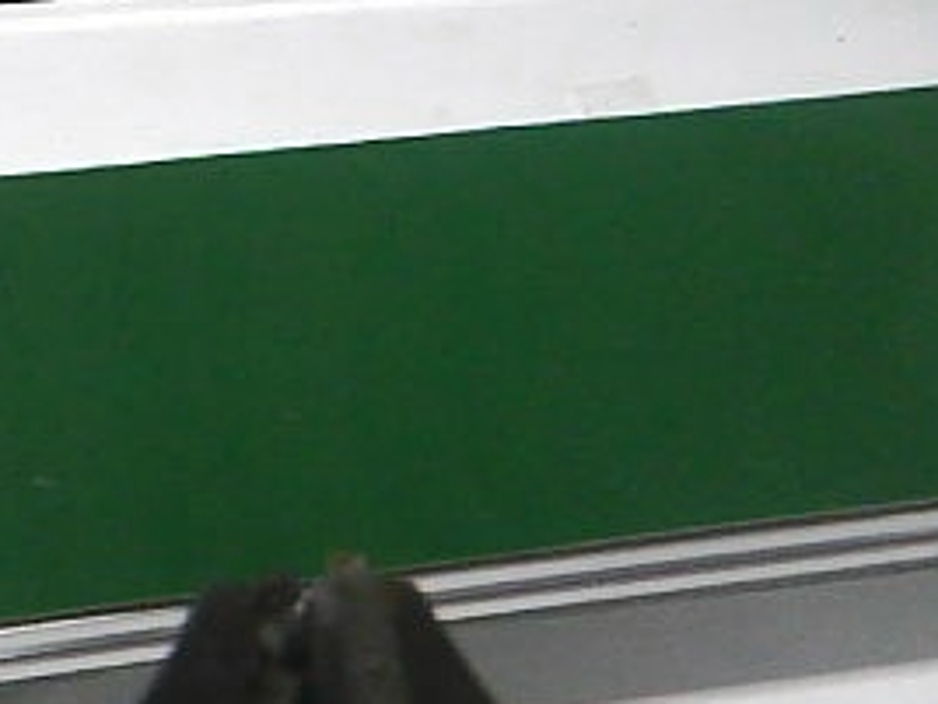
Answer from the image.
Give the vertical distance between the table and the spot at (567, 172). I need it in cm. about 6.9 centimeters
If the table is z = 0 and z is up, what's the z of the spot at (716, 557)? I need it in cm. about 6.4 centimeters
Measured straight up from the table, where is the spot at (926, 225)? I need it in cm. about 7.0 centimeters
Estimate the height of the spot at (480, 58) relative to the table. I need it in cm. about 0.0 centimeters
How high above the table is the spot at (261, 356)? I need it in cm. about 6.8 centimeters
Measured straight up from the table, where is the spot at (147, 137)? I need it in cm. about 0.0 centimeters
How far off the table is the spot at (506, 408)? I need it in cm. about 6.9 centimeters
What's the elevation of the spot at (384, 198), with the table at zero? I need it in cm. about 6.8 centimeters
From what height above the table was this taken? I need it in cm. about 39.9 centimeters
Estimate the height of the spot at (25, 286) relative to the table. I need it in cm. about 6.8 centimeters
